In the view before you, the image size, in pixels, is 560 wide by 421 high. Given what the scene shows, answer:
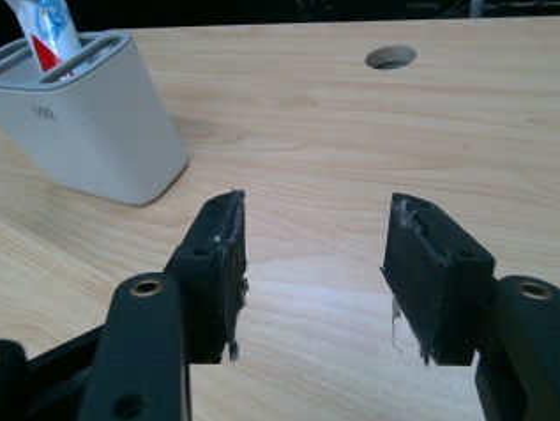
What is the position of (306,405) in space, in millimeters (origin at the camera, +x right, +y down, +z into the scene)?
(13, 94, 184)

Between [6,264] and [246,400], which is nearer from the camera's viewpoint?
[246,400]

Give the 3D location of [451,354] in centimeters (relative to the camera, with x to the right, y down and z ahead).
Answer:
(3.5, 3.0, 7.8)

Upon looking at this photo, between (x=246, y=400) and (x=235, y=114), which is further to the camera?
(x=235, y=114)

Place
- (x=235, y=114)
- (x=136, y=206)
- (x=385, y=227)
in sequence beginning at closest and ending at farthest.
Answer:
(x=385, y=227) → (x=136, y=206) → (x=235, y=114)

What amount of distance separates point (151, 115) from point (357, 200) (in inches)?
6.47

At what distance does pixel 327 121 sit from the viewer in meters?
0.337

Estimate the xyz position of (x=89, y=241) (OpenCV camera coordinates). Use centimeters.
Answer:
(-15.0, 2.4, 30.3)

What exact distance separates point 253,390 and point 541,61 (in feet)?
1.143

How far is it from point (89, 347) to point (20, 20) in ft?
1.062

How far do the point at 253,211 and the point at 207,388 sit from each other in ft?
0.408

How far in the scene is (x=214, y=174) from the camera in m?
0.323

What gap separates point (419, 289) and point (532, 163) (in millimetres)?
221

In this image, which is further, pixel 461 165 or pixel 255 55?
pixel 255 55

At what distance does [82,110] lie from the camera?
24.7cm

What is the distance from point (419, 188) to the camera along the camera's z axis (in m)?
0.260

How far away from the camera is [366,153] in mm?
296

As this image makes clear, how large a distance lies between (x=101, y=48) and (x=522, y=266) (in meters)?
0.309

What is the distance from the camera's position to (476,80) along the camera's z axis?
0.326 meters

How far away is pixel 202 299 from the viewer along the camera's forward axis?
0.250 feet

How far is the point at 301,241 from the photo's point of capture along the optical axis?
253 millimetres

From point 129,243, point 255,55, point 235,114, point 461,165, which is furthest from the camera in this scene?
point 255,55

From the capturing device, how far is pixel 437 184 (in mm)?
258
